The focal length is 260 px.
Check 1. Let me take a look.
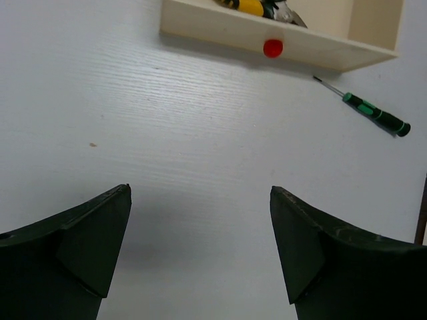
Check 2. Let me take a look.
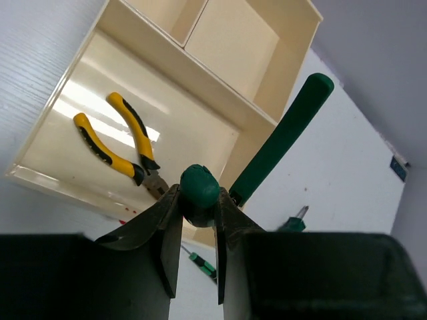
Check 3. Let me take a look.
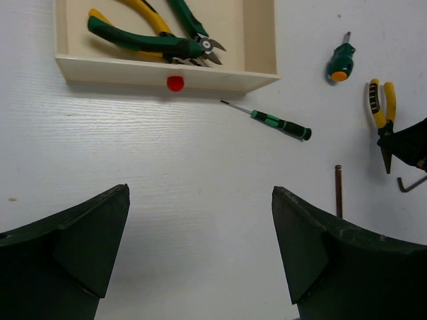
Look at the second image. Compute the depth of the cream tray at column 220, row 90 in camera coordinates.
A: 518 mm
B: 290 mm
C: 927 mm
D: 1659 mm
B
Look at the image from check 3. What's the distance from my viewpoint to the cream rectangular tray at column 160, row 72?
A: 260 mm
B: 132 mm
A
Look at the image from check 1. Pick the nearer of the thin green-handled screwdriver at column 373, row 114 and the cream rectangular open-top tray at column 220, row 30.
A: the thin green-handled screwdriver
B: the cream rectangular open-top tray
B
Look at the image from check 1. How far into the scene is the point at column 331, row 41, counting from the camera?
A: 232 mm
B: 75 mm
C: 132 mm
A
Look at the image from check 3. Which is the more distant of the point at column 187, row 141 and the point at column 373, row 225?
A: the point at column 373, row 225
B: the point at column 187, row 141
A
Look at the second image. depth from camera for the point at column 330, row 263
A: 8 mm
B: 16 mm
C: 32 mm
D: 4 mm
C
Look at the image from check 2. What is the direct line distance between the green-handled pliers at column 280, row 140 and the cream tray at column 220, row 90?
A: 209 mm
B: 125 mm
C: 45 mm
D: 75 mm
B
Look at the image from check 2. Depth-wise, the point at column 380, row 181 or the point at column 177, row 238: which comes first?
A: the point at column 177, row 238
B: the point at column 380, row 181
A
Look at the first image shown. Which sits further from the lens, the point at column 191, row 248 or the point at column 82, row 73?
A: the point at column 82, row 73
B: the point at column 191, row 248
B
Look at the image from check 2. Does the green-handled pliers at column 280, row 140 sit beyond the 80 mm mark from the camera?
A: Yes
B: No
A
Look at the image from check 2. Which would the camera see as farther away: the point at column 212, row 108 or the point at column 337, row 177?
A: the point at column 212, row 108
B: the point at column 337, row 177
B
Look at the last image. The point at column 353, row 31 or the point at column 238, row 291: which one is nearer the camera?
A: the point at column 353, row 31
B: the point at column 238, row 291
B
